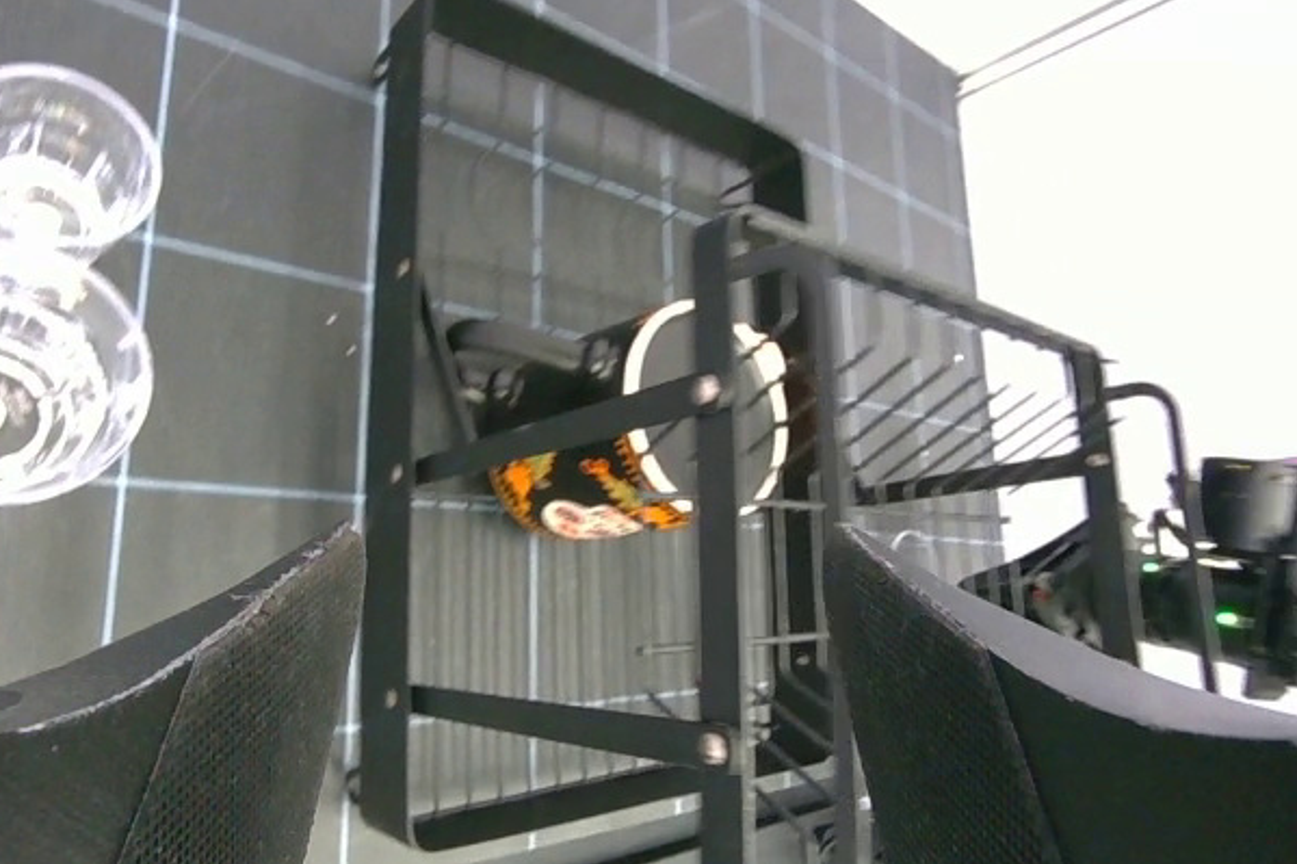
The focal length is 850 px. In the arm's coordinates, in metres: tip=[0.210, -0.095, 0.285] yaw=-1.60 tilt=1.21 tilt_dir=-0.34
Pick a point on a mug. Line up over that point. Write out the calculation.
Mug: at (605, 488)
Spot straight below the gripper: (184, 586)
Offset right in the image ≈ 0.144 m
Offset up in the image ≈ 0.044 m
Image right, in the arm's axes = (cos(yaw), sin(yaw)) = (cos(-1.60), sin(-1.60)) = (-0.029, -1.000)
Image up, in the arm's axes = (-sin(yaw), cos(yaw)) = (1.000, -0.029)
Move = offset right * image right + offset up * image up = 0.144 * (-0.029, -1.000) + 0.044 * (1.000, -0.029) = (0.040, -0.145) m
Goal = tip + move = (0.210, -0.095) + (0.040, -0.145) = (0.250, -0.240) m
Length of the move = sqrt(0.040^2 + (-0.145)^2) = 0.150 m
Lined up before the move (within 0.02 m)? 0.150 >= 0.02, so no
